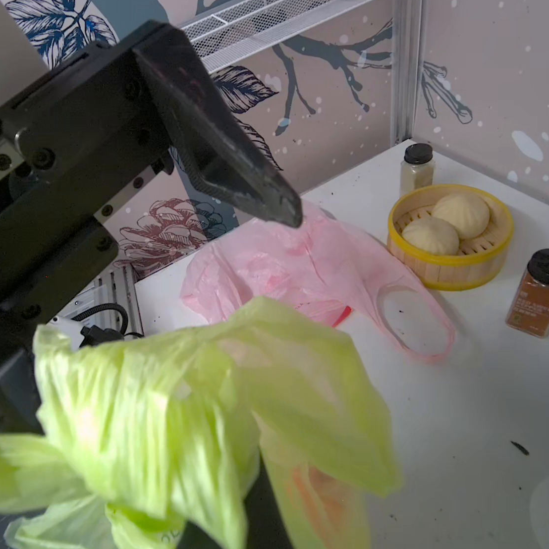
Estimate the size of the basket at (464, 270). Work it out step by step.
Physical span ≈ 17.0 cm
Edge pixels: (445, 290), (455, 184)
Span in pixels = sqrt((455 - 445)^2 + (290 - 184)^2) = 106 px
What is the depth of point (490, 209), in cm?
51.7
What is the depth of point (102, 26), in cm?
53.1
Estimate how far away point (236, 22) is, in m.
0.544
